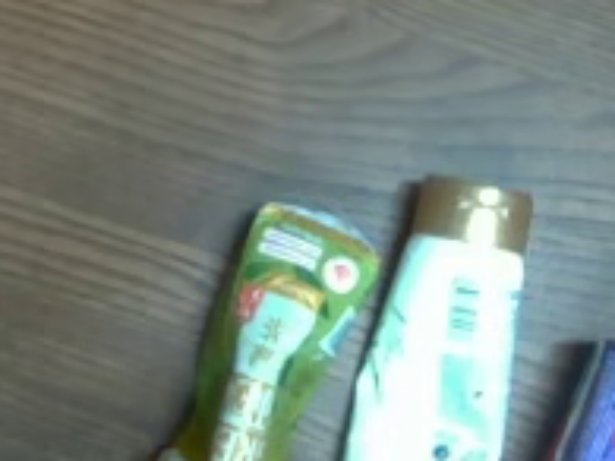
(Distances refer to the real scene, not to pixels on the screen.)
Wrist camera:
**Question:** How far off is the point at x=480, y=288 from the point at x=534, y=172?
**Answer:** 7.8 cm

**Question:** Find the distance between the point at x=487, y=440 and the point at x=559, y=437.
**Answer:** 3.3 cm

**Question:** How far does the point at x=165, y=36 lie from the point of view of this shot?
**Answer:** 46.2 cm

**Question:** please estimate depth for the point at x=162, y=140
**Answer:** 45.8 cm

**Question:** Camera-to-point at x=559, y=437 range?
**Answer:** 42.6 cm

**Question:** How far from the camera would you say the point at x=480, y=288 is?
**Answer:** 41.8 cm

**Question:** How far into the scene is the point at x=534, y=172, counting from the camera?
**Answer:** 46.8 cm

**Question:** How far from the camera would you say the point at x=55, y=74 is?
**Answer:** 45.7 cm

